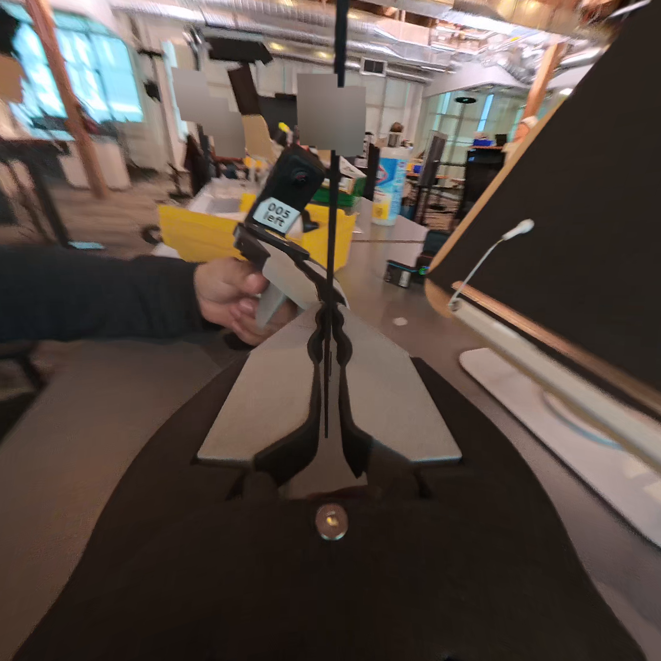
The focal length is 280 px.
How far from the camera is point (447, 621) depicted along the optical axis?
0.129 ft

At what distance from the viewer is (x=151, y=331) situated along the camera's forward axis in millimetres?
324

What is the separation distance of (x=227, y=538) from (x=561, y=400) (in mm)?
230

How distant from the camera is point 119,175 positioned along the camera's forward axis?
16.071 ft

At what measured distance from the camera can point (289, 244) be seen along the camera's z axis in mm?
280

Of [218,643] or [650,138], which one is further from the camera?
[650,138]

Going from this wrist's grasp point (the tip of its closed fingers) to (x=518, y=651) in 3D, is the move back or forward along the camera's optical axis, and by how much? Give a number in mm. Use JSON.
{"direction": "back", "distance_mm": 116}

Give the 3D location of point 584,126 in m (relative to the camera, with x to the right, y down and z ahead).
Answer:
(0.216, -0.173, 0.235)

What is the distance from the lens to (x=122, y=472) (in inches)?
7.74

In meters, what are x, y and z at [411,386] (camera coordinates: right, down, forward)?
(0.025, 0.017, 0.084)

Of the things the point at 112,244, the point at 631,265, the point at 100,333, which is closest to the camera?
the point at 631,265

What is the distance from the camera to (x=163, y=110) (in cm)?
467.6

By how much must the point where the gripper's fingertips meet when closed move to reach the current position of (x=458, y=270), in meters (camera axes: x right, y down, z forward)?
(0.131, -0.047, 0.130)

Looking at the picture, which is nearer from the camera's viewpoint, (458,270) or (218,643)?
(218,643)

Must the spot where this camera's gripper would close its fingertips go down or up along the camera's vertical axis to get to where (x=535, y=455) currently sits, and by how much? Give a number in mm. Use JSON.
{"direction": "down", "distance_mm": 121}

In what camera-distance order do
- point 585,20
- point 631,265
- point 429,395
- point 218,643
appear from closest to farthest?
point 218,643 < point 429,395 < point 631,265 < point 585,20

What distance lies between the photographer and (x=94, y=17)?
4210mm

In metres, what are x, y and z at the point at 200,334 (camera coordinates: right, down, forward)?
(-0.162, 0.005, 0.346)

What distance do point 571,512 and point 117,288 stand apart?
18.02 inches

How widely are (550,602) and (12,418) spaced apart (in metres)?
0.52

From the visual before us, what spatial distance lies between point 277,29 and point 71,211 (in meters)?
4.73

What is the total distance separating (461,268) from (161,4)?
23.928 feet

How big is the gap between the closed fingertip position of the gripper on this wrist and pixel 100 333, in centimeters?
31.5

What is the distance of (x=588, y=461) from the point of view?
0.23m

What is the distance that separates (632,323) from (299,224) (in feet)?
1.53

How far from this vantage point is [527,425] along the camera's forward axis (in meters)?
0.26
